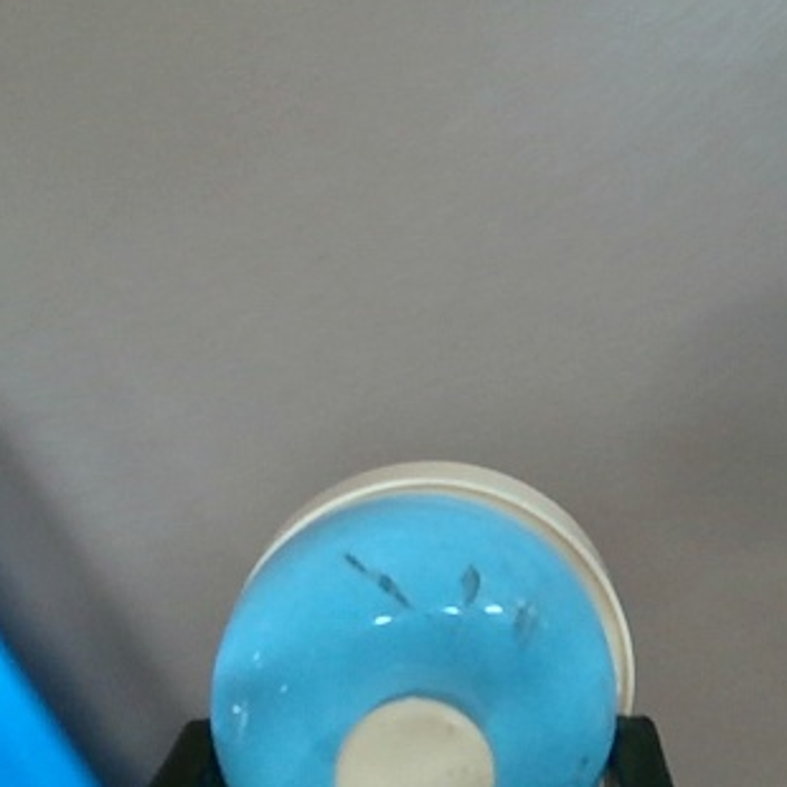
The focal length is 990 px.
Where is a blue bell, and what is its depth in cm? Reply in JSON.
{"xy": [420, 719], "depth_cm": 12.2}
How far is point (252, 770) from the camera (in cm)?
13.2
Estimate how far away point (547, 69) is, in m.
0.26
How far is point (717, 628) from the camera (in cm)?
27.2
